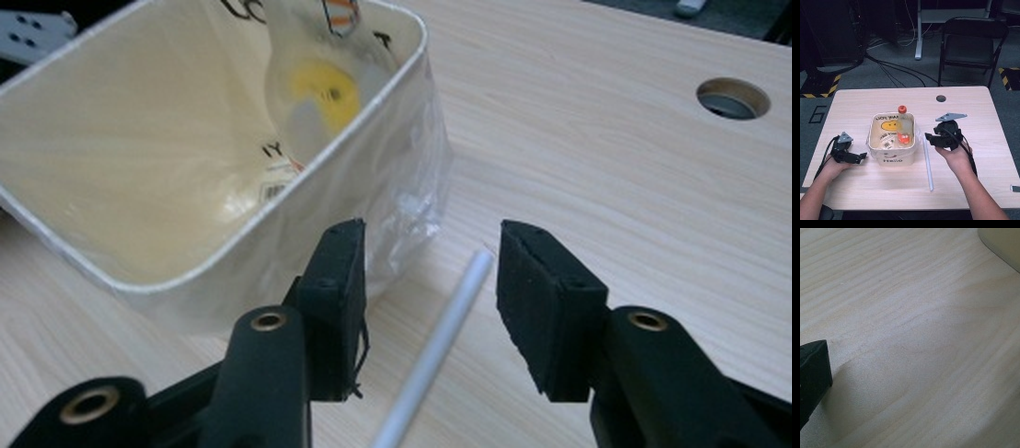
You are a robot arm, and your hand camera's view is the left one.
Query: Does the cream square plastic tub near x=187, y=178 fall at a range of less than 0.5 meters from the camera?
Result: yes
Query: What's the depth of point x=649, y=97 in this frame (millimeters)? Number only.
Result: 330
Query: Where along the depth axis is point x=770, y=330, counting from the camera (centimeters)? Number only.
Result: 22.5
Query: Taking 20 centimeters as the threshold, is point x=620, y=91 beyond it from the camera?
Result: yes
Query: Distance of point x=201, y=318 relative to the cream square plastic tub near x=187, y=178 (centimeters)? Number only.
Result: 16.8
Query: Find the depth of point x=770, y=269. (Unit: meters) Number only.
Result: 0.243
